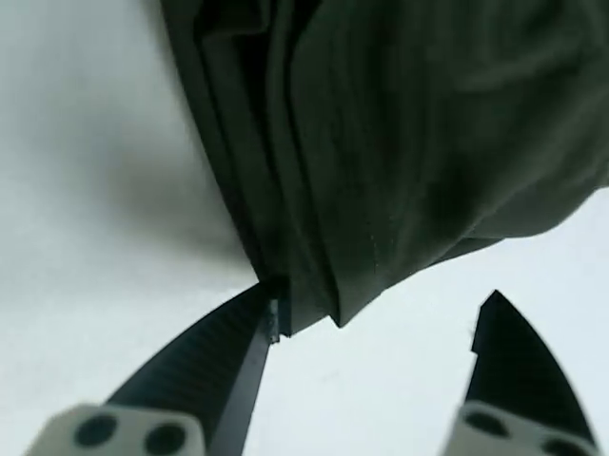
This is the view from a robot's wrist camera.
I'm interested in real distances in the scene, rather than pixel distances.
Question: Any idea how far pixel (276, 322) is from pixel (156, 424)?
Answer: 55 mm

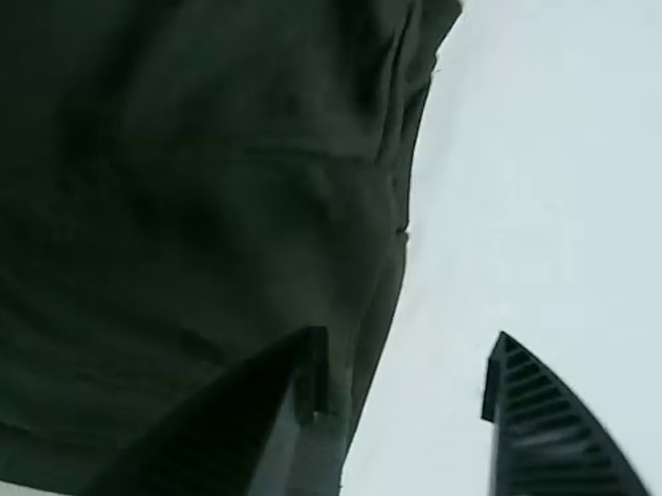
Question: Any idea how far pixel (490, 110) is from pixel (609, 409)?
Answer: 116 mm

